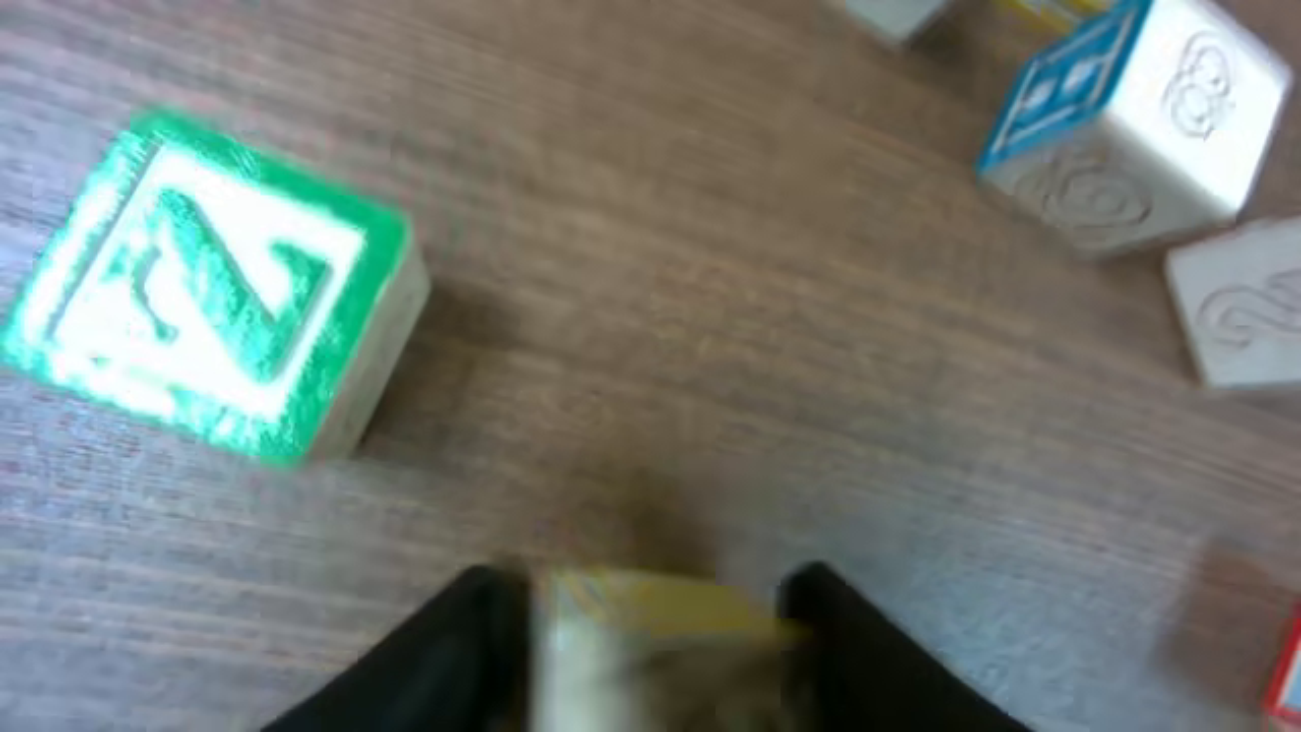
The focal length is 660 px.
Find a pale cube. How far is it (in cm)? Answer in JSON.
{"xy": [651, 635], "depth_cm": 7.7}
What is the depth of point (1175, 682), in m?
0.133
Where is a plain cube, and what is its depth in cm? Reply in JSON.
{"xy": [1243, 306], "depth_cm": 12.2}
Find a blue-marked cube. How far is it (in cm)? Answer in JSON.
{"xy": [1127, 112], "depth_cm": 10.4}
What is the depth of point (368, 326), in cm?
7.5
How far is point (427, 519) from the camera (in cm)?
9.9
